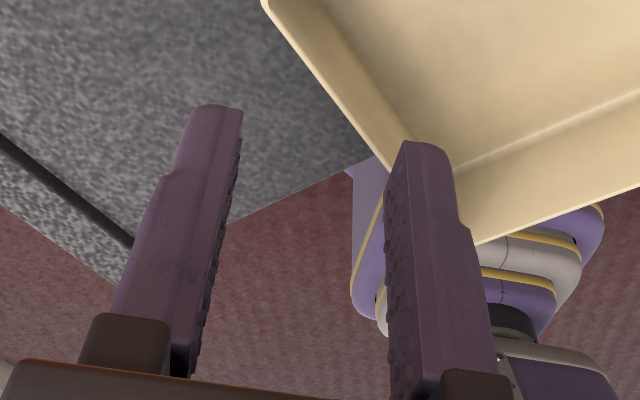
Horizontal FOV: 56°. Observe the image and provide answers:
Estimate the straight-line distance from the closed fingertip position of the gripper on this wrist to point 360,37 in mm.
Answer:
175

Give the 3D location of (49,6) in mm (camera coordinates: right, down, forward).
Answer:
(-130, -93, 289)

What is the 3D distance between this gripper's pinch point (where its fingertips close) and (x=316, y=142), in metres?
0.211

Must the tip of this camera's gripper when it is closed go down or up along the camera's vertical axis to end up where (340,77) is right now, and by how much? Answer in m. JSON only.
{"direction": "up", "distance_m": 0.043}

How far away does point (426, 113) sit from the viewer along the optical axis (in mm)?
319

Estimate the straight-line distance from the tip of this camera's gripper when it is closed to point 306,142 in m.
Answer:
0.212

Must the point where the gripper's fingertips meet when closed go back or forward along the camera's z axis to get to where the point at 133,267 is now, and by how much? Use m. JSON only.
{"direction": "back", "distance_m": 0.040}

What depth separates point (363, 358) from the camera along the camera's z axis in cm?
184.2

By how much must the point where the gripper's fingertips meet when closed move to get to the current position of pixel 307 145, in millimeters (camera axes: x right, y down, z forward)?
(-7, -21, 212)

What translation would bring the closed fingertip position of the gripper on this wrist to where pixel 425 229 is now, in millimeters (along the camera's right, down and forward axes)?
(20, 15, -22)

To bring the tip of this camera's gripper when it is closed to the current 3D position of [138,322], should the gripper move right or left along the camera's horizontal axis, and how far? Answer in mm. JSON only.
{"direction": "left", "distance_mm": 24}

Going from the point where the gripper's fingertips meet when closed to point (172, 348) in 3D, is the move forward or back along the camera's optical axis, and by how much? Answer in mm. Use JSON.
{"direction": "back", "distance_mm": 45}

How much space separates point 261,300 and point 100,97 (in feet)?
4.511

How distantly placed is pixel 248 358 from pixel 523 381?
143.5cm

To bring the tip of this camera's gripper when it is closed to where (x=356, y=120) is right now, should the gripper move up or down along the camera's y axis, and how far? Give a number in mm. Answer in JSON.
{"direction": "up", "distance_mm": 24}

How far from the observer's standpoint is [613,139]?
0.968ft

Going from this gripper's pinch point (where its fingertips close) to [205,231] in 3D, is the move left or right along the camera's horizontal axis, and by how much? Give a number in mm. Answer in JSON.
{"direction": "left", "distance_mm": 18}

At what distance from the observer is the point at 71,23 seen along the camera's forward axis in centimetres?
29.5

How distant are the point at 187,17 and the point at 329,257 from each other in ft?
4.109

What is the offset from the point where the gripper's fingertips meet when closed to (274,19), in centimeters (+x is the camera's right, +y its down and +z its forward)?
(-1.6, -5.7, 9.3)
